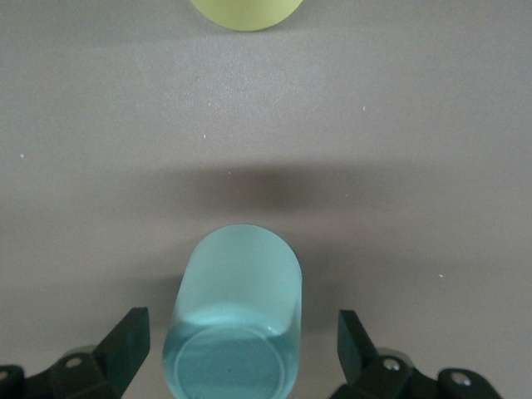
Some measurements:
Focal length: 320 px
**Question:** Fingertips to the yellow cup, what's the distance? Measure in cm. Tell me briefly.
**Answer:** Roughly 15.3 cm.

